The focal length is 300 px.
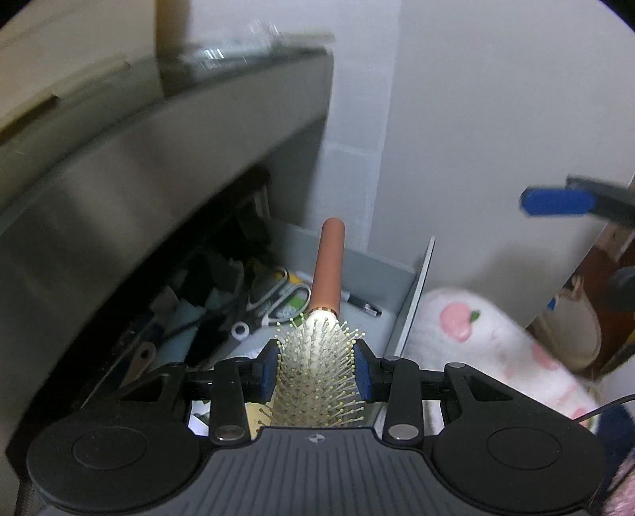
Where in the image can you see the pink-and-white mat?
(488,341)

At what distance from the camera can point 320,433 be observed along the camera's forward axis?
0.060m

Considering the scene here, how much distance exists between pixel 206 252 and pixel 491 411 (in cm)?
29.7

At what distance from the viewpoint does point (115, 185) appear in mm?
98

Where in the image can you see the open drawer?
(413,302)

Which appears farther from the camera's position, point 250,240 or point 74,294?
point 250,240

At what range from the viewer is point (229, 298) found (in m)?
0.356

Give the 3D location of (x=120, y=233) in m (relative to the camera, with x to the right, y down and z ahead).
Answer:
(-0.086, -0.017, 0.107)

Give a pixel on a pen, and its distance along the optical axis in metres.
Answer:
(363, 304), 0.407 metres

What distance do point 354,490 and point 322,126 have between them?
0.335 m

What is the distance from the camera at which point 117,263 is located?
0.363ft

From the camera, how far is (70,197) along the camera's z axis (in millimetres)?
81

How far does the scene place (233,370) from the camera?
9.0 cm

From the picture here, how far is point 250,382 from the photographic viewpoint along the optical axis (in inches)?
3.68

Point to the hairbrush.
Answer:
[318,369]

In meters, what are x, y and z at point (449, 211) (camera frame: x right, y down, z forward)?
(0.156, -0.073, 0.326)

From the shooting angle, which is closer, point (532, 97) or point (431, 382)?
point (431, 382)

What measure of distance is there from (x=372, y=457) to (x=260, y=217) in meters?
0.353

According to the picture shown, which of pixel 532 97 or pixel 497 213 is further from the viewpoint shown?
pixel 497 213

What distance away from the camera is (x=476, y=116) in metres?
0.232

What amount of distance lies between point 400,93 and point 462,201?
0.141 metres
